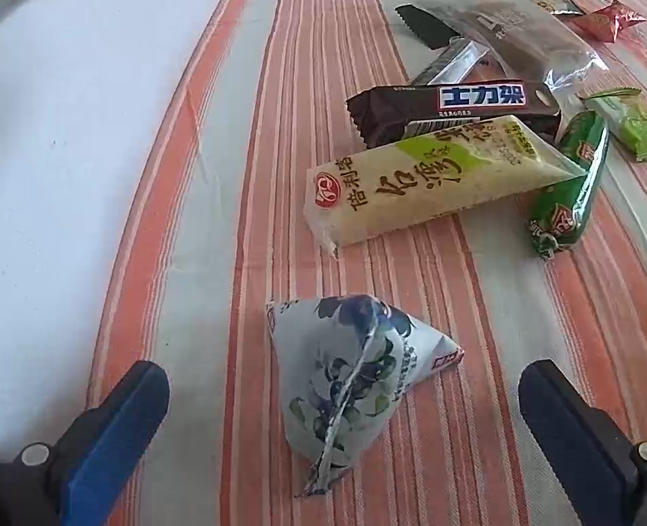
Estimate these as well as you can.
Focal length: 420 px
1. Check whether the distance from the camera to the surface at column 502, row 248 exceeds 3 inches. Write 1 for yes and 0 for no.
1
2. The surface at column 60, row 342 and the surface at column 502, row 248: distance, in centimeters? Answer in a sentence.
Measured in 3D, the distance from the surface at column 60, row 342 to the surface at column 502, row 248 is 15.5 centimeters.
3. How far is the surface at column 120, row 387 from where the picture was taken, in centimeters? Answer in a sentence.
The surface at column 120, row 387 is at a depth of 9.2 centimeters.
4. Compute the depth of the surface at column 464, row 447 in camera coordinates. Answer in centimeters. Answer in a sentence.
The depth of the surface at column 464, row 447 is 10.5 centimeters.
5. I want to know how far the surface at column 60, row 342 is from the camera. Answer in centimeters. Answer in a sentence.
The surface at column 60, row 342 appears at a camera distance of 11.0 centimeters.
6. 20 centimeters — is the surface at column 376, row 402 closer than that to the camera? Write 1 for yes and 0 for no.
1
